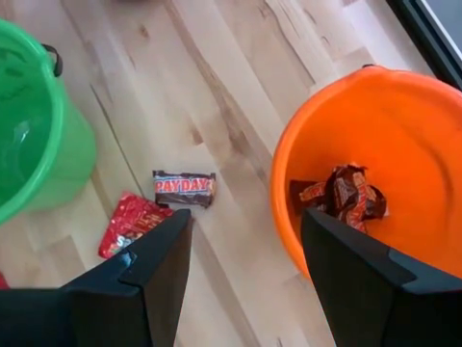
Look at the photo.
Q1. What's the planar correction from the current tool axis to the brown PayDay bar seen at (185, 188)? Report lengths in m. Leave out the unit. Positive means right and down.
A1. (-0.052, 0.074)

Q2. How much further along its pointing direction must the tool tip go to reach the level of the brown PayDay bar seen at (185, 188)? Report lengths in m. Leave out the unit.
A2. 0.200

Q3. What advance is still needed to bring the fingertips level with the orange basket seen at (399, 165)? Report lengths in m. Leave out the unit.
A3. 0.180

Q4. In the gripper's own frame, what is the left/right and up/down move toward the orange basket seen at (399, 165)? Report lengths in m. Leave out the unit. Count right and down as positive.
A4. (0.152, 0.041)

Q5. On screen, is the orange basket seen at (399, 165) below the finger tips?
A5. no

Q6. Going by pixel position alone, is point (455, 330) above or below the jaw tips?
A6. below

